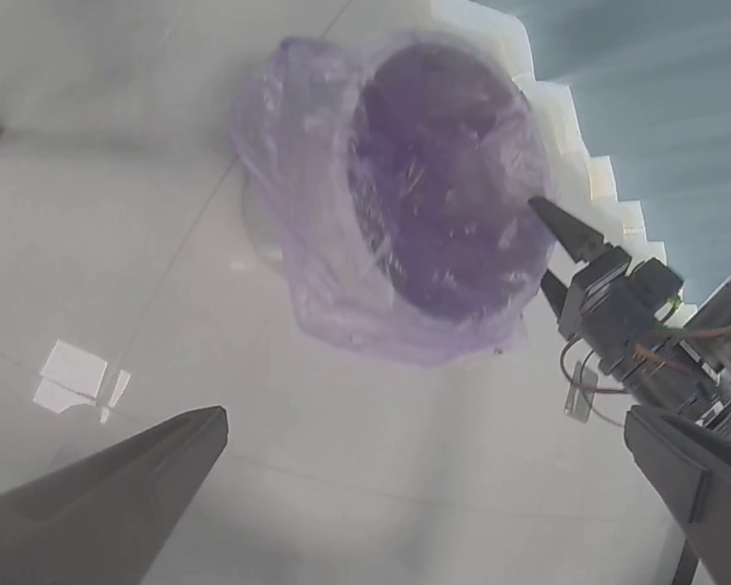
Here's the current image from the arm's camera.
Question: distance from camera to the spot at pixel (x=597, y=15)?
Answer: ~0.560 m.

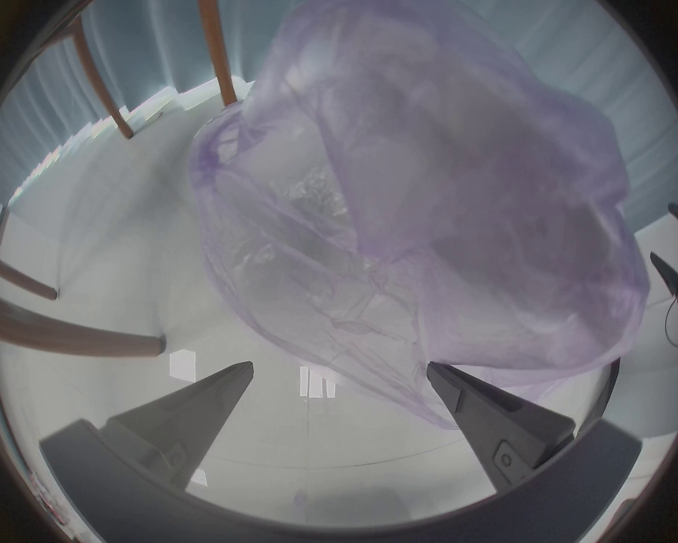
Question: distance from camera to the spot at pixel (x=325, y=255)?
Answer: ~0.232 m.

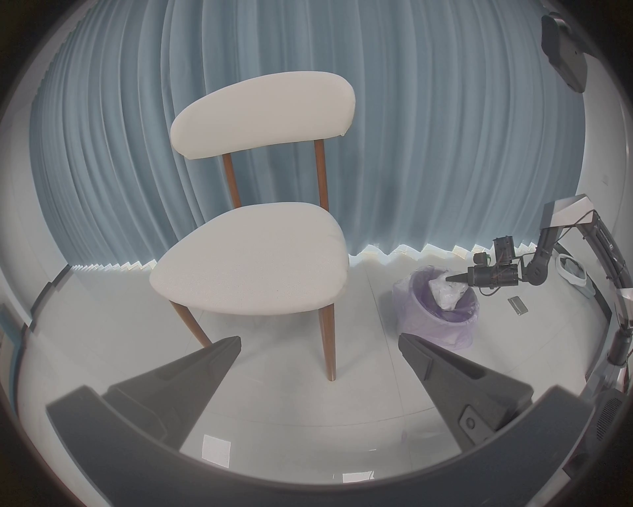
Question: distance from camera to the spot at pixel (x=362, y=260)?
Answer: ~0.945 m.

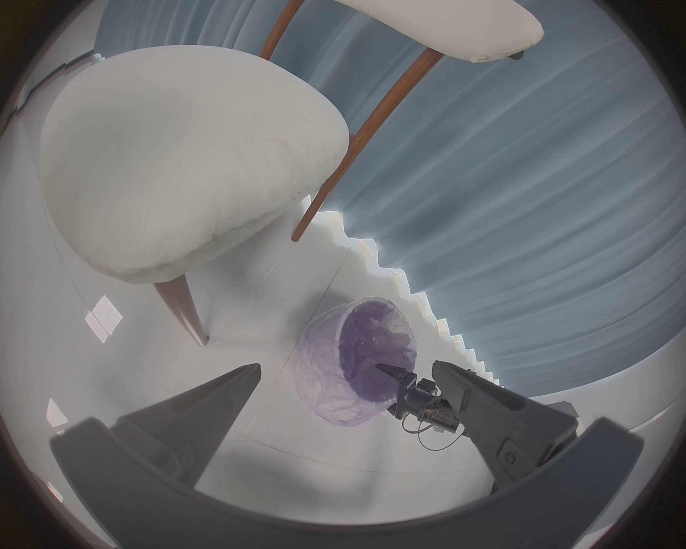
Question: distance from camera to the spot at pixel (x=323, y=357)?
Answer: ~0.306 m.

